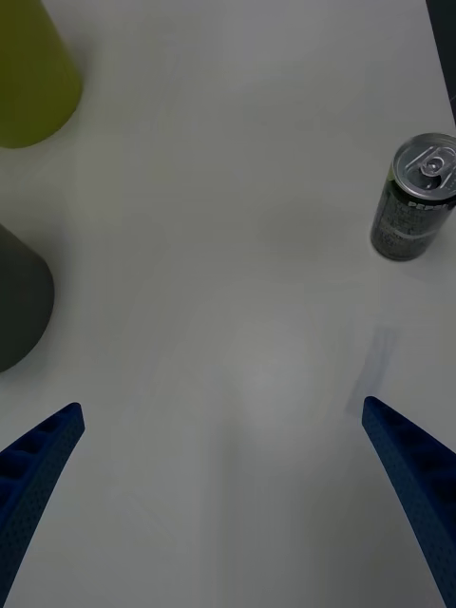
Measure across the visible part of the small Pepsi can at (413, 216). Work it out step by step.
Physical size ≈ 11.1 cm
Opposite edges: (399, 261), (439, 133)
Size in pixels = √((439 − 399)² + (261 − 133)²) = 134 px
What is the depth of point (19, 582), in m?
0.32
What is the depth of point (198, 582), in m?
0.29
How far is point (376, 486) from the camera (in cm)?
28.5
